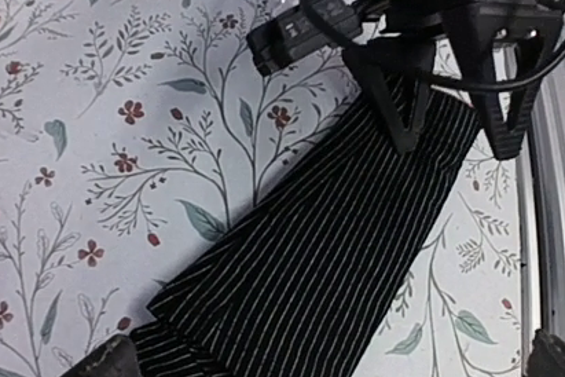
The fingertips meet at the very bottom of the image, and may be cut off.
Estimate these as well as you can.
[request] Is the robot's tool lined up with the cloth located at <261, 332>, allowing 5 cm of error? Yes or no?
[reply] no
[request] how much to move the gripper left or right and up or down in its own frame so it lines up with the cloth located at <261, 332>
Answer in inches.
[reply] left by 1.4 in; down by 3.7 in
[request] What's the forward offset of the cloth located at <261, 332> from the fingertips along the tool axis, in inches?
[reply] approx. 3.4 in
